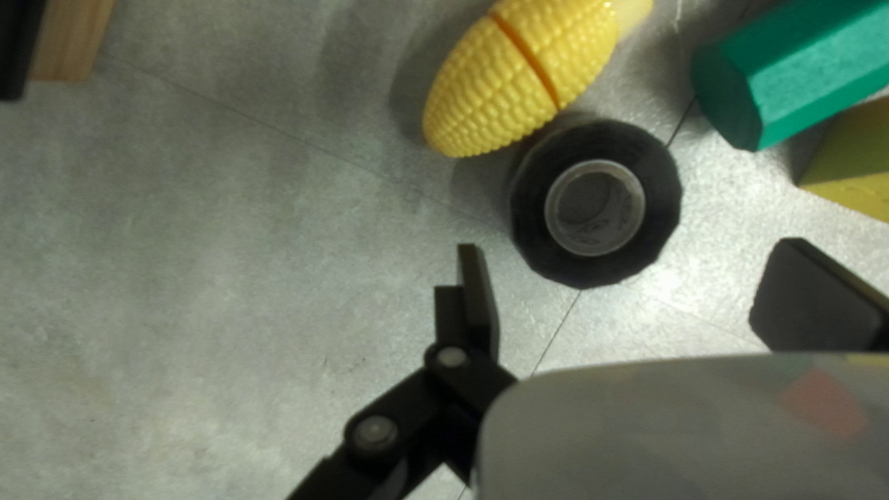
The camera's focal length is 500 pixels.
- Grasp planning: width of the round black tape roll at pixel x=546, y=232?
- ~5.3 cm
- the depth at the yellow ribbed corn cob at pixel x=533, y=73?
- ~14.2 cm
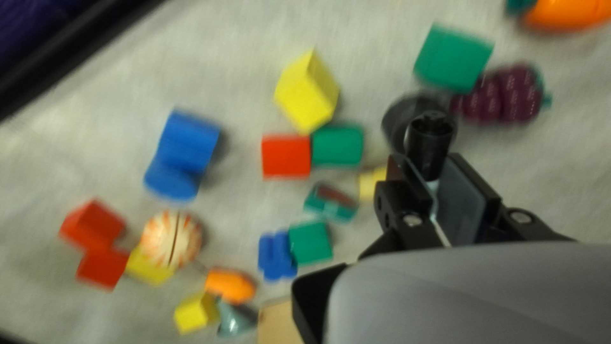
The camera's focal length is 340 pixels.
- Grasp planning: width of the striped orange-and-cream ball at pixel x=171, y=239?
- ~5.3 cm
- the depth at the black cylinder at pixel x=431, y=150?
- ~14.7 cm
